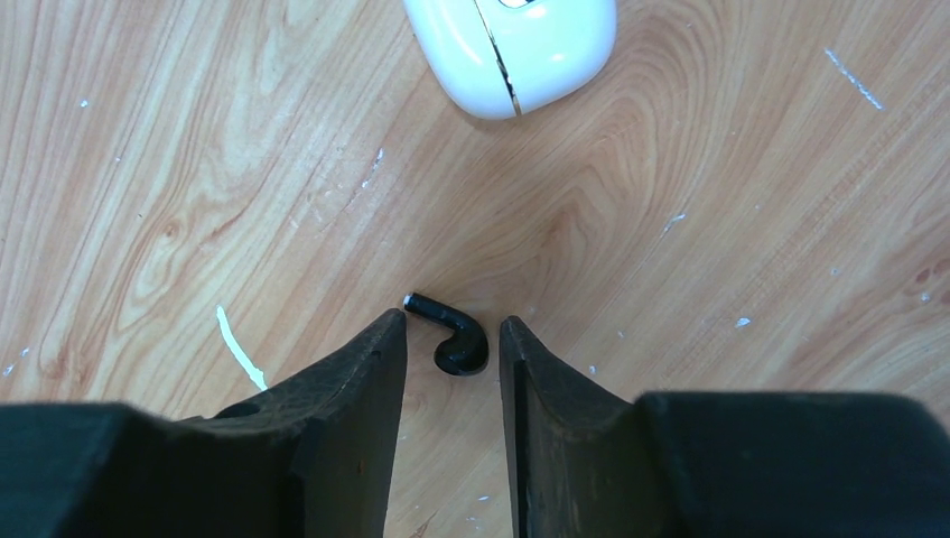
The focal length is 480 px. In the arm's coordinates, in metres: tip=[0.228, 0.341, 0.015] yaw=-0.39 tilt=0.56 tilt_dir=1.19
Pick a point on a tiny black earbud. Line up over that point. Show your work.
Tiny black earbud: pixel (459, 353)
Where the gripper would land: (451, 322)
Gap right in the picture ≈ 0.002 m
Gap up in the picture ≈ -0.010 m
Picture right, in the arm's axes = (cos(yaw), sin(yaw)) = (cos(-0.39), sin(-0.39)) = (0.925, -0.380)
Picture up, in the arm's axes = (-sin(yaw), cos(yaw)) = (0.380, 0.925)
Move = gap right × picture right + gap up × picture up = 0.002 × (0.925, -0.380) + (-0.010) × (0.380, 0.925) = (-0.002, -0.010) m
Target = tip + move = (0.228, 0.341) + (-0.002, -0.010) = (0.226, 0.331) m
Distance to move = √((-0.002)² + (-0.010)²) = 0.010 m
Lined up before moving (within 0.02 m)? 0.010 < 0.02, so yes
